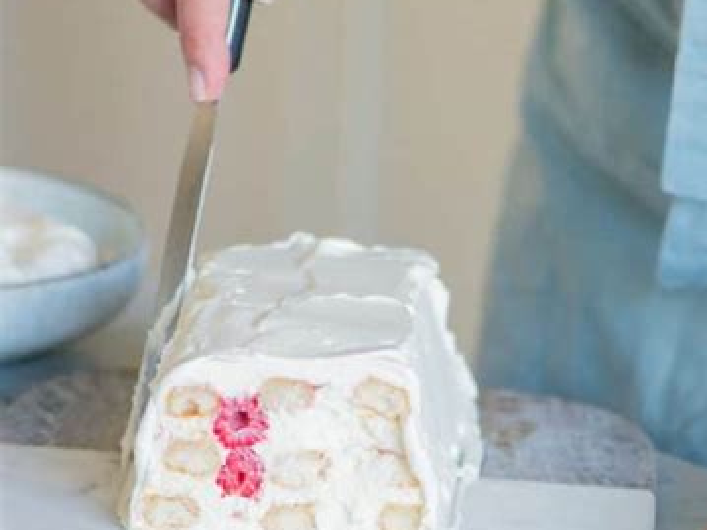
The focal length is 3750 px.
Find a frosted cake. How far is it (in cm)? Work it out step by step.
Pixel: (306, 404)
Edge pixels: (125, 456), (463, 365)
Size in pixels = sqrt((463 - 125)^2 + (456 - 365)^2) = 350 px
Physical size: about 12.5 cm
Depth = focal length * physical size / size in pixels = 3750 * 12.5 / 350 = 133.9 cm
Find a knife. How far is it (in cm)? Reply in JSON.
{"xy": [207, 119], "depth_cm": 145.0}
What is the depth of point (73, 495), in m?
1.389
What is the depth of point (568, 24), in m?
1.668
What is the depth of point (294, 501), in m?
1.340
